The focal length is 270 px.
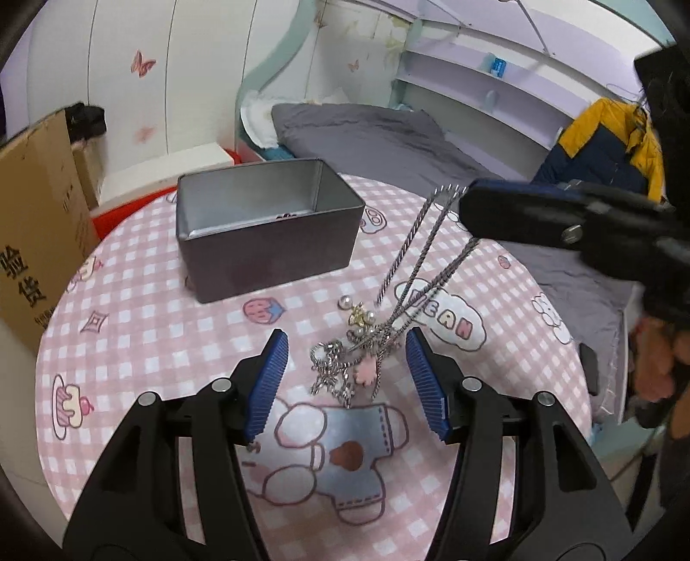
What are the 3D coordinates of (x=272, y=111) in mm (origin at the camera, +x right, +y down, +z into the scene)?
(-350, -727, 1076)

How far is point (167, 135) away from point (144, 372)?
1302 millimetres

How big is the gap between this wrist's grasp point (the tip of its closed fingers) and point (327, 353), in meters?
0.060

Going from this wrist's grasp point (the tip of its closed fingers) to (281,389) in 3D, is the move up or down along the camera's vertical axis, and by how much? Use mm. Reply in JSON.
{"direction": "down", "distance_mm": 45}

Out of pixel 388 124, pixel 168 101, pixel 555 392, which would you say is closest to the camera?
pixel 555 392

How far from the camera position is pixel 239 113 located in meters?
1.101

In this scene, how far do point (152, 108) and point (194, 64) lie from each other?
27.5 cm

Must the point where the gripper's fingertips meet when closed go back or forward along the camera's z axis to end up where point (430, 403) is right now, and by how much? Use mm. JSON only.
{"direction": "back", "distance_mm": 53}

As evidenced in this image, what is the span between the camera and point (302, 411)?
5.84 inches

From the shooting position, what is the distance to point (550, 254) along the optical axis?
740 mm

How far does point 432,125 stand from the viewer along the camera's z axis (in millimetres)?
1482

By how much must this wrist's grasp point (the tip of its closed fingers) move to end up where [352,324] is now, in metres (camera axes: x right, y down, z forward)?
(0.005, 0.010, 0.073)

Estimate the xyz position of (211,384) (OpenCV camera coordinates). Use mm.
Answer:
(-45, 39, 73)

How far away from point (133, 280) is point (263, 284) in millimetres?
126

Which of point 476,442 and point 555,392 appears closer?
point 476,442

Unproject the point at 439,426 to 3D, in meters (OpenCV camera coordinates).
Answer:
(0.028, 0.049, 0.068)

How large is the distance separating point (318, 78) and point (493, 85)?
1.022 meters

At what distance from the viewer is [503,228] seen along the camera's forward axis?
0.077m

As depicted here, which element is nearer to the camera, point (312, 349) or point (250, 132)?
point (312, 349)

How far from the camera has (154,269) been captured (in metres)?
0.196

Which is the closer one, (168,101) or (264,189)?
(264,189)

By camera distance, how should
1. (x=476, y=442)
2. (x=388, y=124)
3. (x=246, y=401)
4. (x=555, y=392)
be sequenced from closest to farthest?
(x=476, y=442) < (x=246, y=401) < (x=555, y=392) < (x=388, y=124)

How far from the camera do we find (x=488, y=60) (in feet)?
3.313

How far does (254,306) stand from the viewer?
0.198 meters

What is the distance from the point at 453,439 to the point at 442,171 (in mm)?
1114

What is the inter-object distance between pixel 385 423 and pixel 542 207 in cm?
15.3

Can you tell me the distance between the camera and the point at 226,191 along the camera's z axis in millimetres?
226
